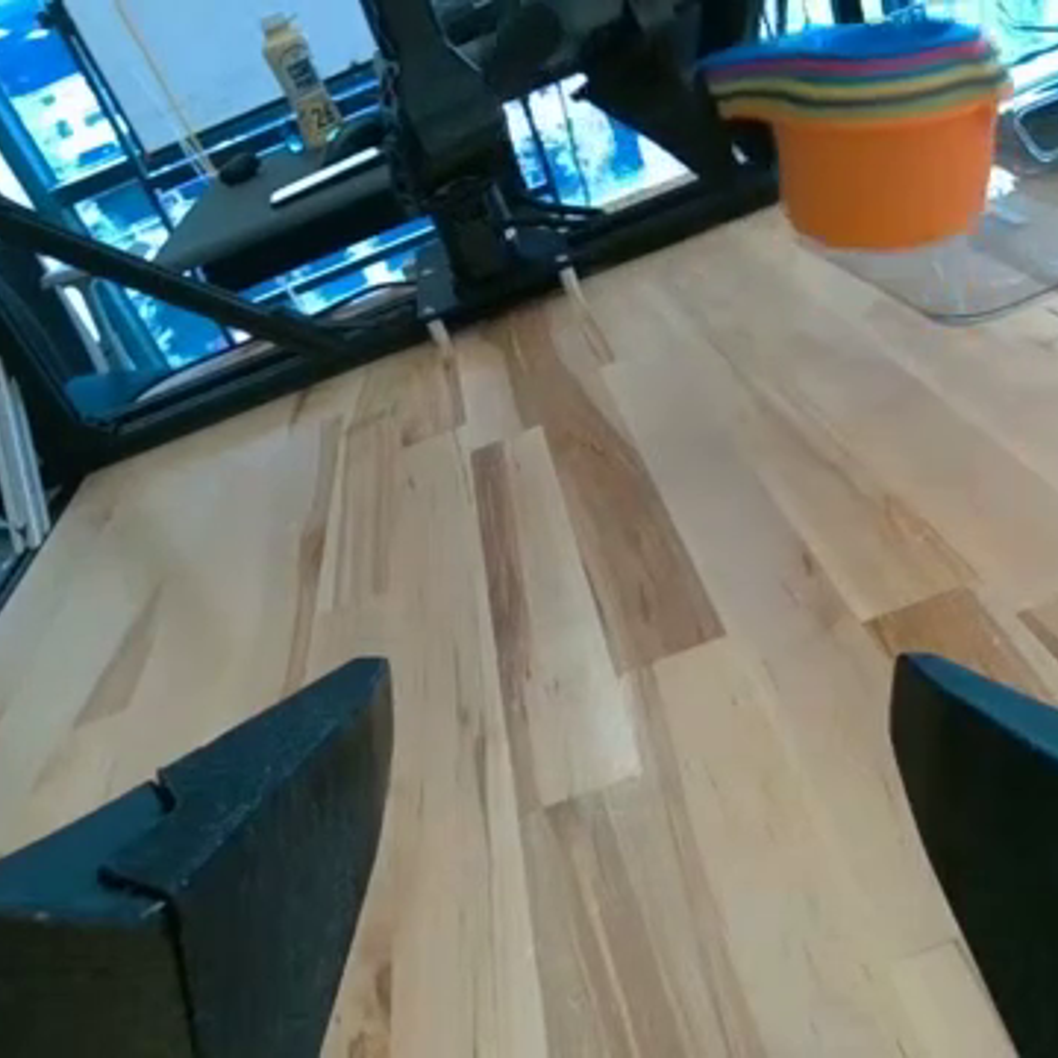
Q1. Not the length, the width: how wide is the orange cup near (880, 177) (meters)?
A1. 0.047 metres

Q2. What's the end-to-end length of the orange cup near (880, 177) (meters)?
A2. 0.076 metres

